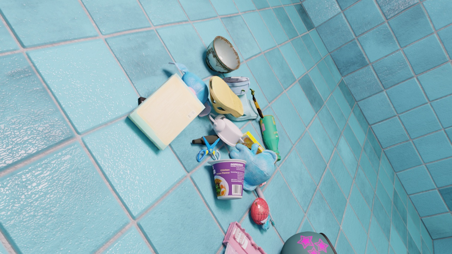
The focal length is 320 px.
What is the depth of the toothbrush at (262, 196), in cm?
126.4
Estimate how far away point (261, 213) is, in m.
1.16
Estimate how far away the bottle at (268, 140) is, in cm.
144.6
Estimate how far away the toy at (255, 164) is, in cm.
123.8
